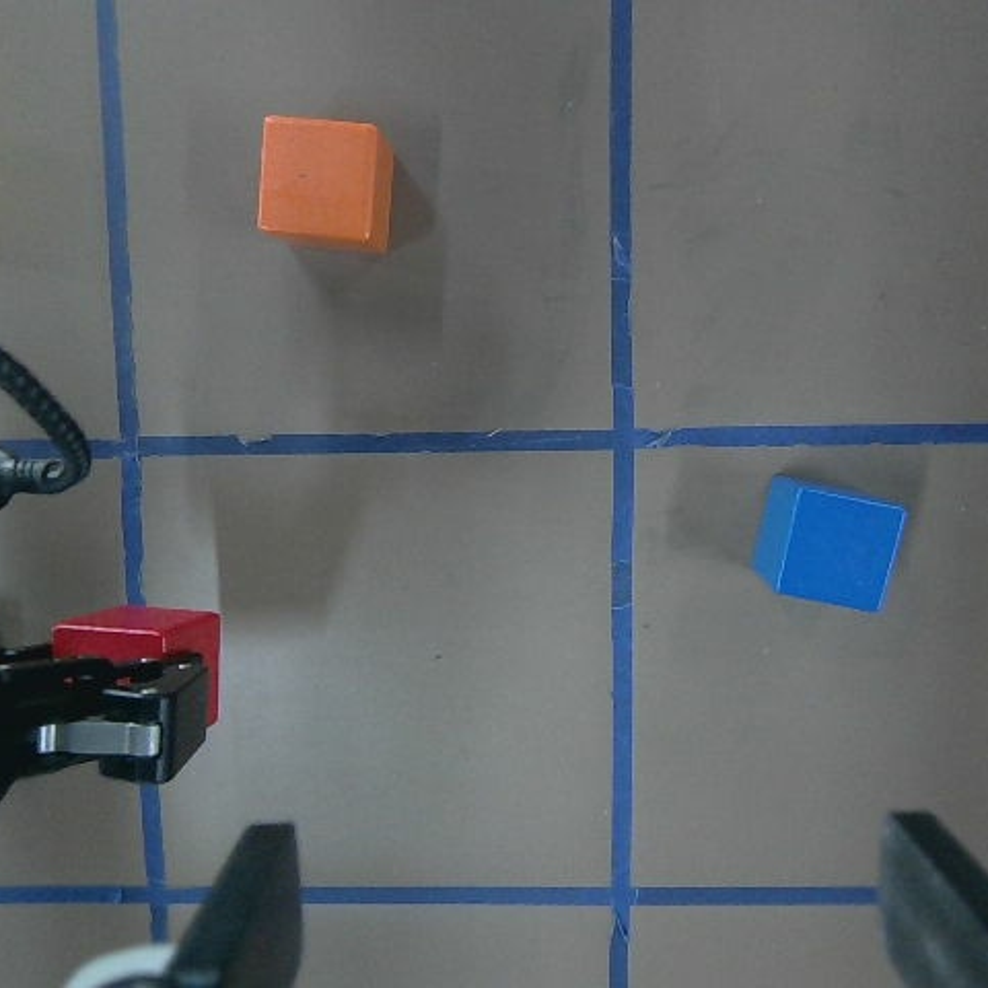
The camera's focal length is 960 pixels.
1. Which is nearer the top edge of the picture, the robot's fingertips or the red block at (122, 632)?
The red block at (122, 632)
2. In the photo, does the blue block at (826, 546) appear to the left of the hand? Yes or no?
No
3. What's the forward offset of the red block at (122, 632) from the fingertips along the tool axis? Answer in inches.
7.9 inches
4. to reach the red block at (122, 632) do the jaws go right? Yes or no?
No
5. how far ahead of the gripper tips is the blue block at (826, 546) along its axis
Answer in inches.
10.4 inches
